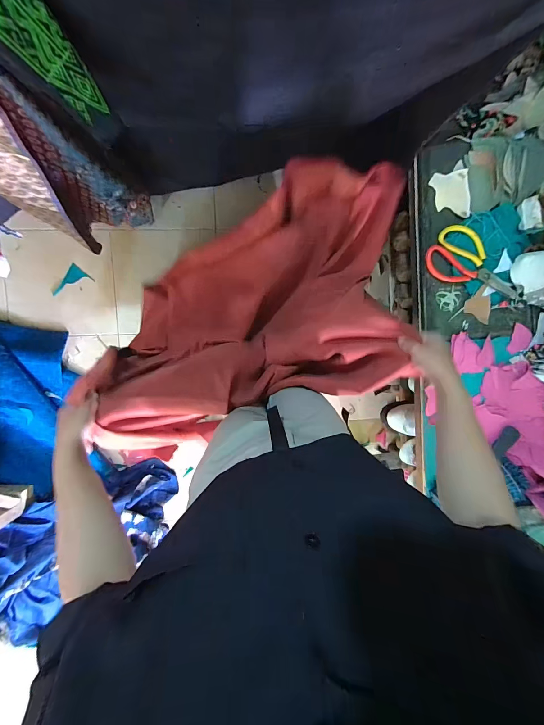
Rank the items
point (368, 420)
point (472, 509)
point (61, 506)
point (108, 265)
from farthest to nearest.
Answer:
point (368, 420) → point (108, 265) → point (61, 506) → point (472, 509)

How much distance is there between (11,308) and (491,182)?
5.100ft

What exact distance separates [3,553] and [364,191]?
1547 mm

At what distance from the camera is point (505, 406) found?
0.677 metres

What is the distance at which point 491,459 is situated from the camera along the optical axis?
1.254ft

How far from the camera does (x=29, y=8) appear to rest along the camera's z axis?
1.059 feet

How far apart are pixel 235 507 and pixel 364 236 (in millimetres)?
751

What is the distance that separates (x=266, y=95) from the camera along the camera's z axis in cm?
58.8

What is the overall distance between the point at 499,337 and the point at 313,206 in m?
0.514

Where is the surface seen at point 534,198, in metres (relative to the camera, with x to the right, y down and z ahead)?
(0.515, -0.321, 0.586)

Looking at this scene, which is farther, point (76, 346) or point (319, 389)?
point (76, 346)

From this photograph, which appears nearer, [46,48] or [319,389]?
[46,48]

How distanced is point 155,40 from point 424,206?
0.537 m

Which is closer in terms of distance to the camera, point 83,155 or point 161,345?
point 83,155

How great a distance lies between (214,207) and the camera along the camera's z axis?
3.871 ft

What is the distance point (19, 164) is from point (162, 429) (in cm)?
58.4

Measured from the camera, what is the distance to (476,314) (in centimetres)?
63.9

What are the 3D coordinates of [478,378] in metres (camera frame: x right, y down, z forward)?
(0.464, 0.037, 0.670)

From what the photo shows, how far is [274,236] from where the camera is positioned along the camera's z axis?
0.733 metres

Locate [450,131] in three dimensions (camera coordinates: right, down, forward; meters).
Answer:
(0.355, -0.461, 0.596)

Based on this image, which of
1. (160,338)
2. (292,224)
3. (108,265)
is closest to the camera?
(292,224)

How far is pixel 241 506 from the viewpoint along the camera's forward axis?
253 millimetres

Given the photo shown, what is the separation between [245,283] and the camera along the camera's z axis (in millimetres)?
817
